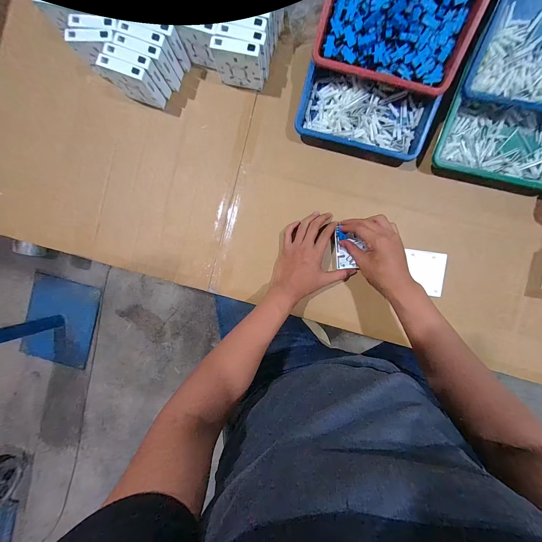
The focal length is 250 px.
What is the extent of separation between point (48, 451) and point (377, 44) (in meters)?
2.11

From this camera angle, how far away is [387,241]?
1.301 feet

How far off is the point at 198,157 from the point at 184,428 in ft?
1.59

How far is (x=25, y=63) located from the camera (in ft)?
1.71

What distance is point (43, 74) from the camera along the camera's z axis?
0.52 metres

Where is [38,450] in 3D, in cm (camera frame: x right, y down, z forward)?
(-123.5, 95.7, 130.6)

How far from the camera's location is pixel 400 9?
1.284ft

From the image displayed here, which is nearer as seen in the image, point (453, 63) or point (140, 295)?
point (453, 63)

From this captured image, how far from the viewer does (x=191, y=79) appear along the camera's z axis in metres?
0.50

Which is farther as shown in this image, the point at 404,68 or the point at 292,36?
the point at 292,36

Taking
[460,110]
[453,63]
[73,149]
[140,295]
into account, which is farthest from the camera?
[140,295]

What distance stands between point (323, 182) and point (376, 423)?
16.30 inches

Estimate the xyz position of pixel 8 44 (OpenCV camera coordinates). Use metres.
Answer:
(-0.554, -0.478, 0.519)

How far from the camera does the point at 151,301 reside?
4.062ft

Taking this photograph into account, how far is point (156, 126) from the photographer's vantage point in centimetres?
52.2

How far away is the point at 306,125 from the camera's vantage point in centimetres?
48.4

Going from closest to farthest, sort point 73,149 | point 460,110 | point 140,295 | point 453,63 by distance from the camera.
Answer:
1. point 453,63
2. point 460,110
3. point 73,149
4. point 140,295

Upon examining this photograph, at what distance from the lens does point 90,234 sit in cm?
52.8

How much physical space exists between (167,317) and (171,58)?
1.10m

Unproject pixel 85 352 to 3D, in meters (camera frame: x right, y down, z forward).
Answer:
(-1.012, 0.447, 1.340)

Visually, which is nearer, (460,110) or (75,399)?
(460,110)

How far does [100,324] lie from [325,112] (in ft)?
4.87

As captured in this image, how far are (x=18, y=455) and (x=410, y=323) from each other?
193.2 centimetres
